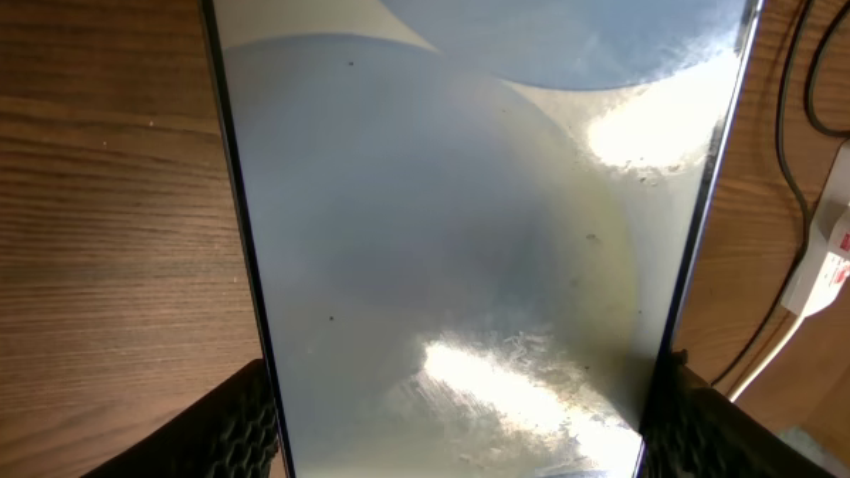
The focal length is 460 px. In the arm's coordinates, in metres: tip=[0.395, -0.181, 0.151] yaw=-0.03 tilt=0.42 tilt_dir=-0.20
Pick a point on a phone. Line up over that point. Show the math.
Phone: pixel (477, 111)
Spot straight below the gripper: (440, 386)
Error right in the image ~ 0.005 m
Error up in the image ~ 0.056 m
Image right, in the arm's axes = (cos(yaw), sin(yaw)) = (cos(-0.03), sin(-0.03)) = (1.000, -0.030)
Image up, in the arm's axes = (-sin(yaw), cos(yaw)) = (0.030, 1.000)
Move = error right * image right + error up * image up = 0.005 * (1.000, -0.030) + 0.056 * (0.030, 1.000) = (0.007, 0.056) m
Goal = tip + move = (0.395, -0.181) + (0.007, 0.056) = (0.402, -0.125) m
Distance to move = sqrt(0.007**2 + 0.056**2) = 0.056 m
Already lined up (within 0.02 m)? 0.056 >= 0.02, so no
